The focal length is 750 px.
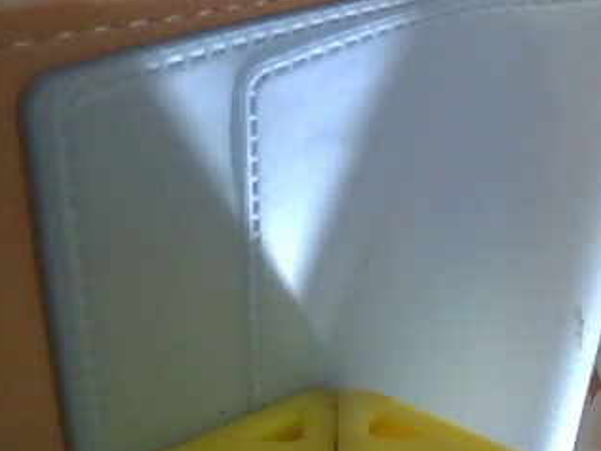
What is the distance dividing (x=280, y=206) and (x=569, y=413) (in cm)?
7.3

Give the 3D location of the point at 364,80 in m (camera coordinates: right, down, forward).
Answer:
(0.007, -0.015, 0.076)

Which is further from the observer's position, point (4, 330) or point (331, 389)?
point (331, 389)

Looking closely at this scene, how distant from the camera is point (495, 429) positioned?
116mm

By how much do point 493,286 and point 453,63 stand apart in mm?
34

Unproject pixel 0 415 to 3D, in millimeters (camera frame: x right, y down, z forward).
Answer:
(-26, 17, 68)

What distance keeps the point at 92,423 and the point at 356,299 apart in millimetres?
32

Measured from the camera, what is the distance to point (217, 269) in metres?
0.075

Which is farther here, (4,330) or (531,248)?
(531,248)

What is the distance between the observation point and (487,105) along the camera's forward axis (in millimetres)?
87

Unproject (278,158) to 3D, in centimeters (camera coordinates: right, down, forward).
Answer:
(-0.2, -0.7, 7.4)

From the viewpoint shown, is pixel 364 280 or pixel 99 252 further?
pixel 364 280

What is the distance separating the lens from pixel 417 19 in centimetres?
7.6

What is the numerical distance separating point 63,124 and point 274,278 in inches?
1.14

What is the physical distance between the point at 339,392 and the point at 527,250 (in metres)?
0.033

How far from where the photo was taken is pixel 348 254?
0.278 feet

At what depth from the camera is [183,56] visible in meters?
0.064

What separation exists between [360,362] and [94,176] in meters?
0.044

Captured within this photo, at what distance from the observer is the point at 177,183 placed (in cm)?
6.9

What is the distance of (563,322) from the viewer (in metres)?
0.113

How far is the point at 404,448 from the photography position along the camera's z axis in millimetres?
77
